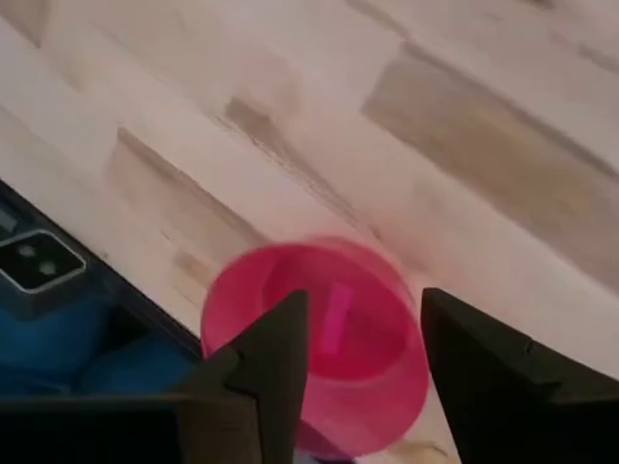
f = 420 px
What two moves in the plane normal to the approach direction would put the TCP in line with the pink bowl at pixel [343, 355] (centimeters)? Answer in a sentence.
The end effector points straight at the pink bowl at pixel [343, 355] after shifting 0.5 centimeters left and 10.2 centimeters down.
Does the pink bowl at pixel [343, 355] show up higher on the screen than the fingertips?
No.
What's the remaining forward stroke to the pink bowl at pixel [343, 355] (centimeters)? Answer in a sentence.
For the fingertips to be even with the pink bowl at pixel [343, 355], the arm must advance 11.6 centimeters.
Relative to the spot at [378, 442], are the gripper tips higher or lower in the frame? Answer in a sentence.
In the frame, the gripper tips appear higher than the spot at [378, 442].
